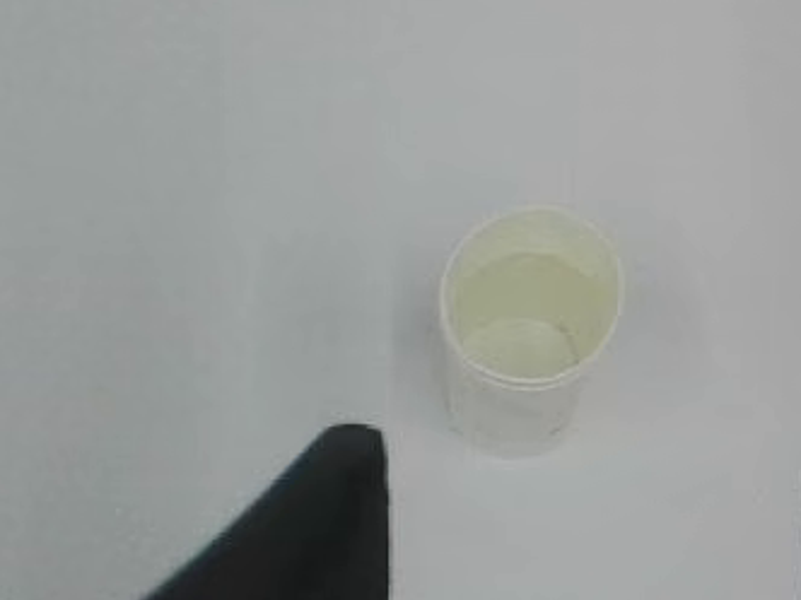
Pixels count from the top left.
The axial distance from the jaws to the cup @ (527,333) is 0.341 metres.
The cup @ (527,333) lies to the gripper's left.
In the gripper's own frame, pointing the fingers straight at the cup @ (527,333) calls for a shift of 0.026 metres to the left and 0.157 metres down.
